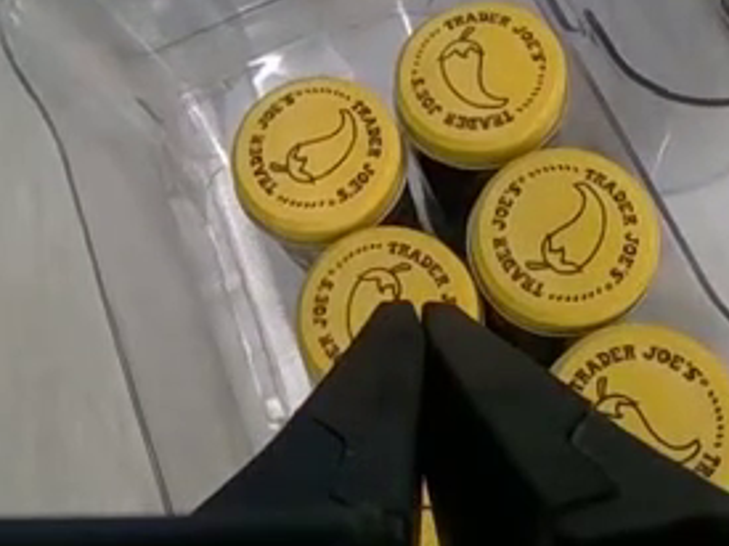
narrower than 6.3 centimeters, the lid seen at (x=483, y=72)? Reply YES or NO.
YES
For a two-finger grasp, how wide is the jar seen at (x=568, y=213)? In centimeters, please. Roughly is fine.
roughly 5 centimeters
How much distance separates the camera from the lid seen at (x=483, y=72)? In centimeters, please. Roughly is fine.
roughly 25 centimeters
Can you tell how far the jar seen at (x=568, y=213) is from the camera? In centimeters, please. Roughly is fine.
roughly 23 centimeters
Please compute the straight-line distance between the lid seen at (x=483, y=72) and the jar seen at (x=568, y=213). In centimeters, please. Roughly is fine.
roughly 5 centimeters
